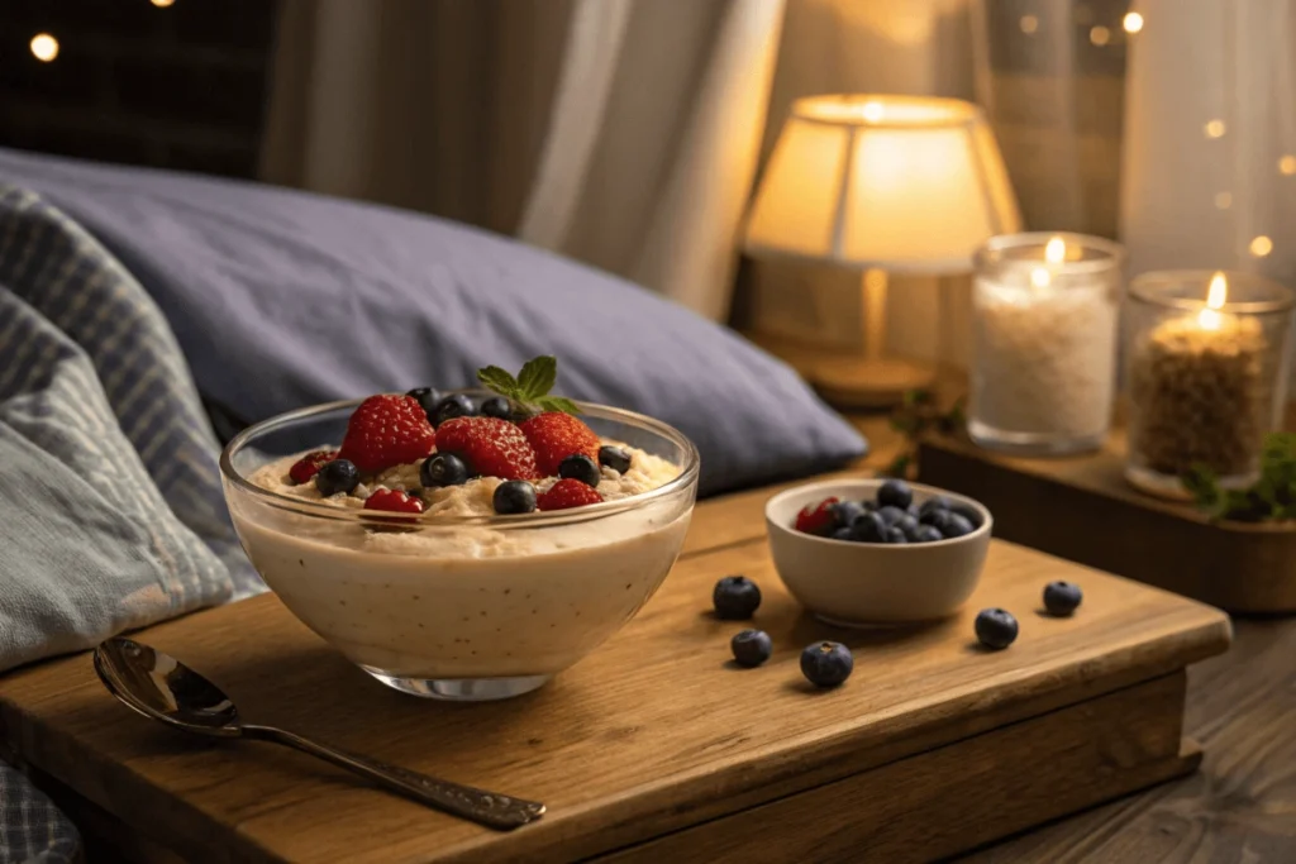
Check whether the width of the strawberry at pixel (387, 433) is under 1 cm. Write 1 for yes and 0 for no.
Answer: 0
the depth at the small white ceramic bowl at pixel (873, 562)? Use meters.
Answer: about 0.981 m
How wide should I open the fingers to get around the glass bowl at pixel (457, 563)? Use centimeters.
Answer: about 14.0 cm
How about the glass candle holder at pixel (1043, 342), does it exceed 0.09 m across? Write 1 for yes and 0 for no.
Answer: 0
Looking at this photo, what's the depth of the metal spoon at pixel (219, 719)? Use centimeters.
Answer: about 88.8 cm
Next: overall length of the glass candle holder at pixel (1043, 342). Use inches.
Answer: about 4.2 in
